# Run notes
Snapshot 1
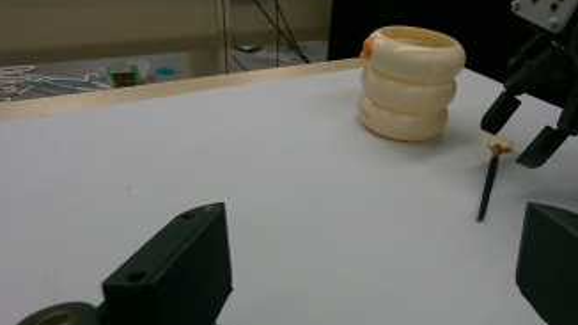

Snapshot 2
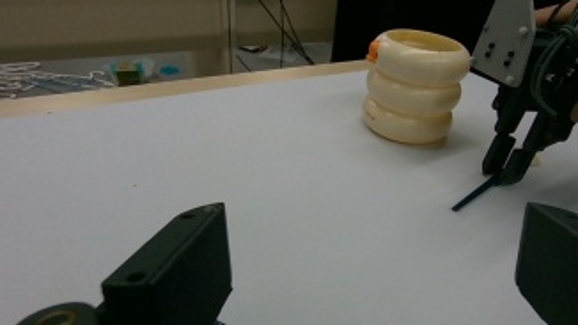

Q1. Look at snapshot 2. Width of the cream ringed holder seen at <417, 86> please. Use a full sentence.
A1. The breadth of the cream ringed holder seen at <417, 86> is about 9.9 cm.

